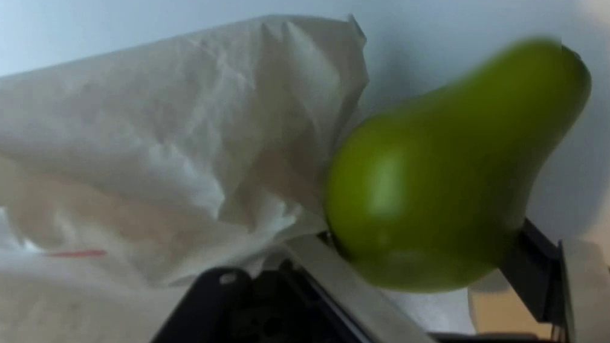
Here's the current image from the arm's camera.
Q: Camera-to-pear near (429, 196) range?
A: 12.1 cm
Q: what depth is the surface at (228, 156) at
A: 13.4 cm
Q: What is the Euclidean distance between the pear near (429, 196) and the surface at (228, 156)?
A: 6.0 cm
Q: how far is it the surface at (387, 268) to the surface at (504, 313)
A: 11.0 cm
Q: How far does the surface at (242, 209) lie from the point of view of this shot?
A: 13.7 cm
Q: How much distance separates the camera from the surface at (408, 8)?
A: 18.3 cm
